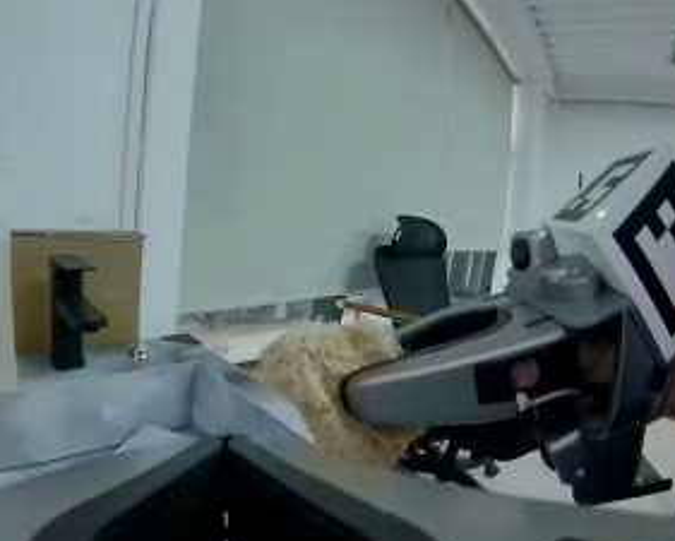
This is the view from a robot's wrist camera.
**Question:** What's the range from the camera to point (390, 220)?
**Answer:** approximately 1764 mm

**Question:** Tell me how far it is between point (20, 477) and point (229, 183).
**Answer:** approximately 861 mm

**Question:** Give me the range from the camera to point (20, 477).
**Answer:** approximately 329 mm

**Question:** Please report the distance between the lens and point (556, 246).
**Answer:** approximately 197 mm

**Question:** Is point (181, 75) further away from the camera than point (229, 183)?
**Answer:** no

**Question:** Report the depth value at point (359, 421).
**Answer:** approximately 178 mm

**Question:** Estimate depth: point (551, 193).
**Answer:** approximately 4151 mm

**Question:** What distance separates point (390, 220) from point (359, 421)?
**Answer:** approximately 1633 mm

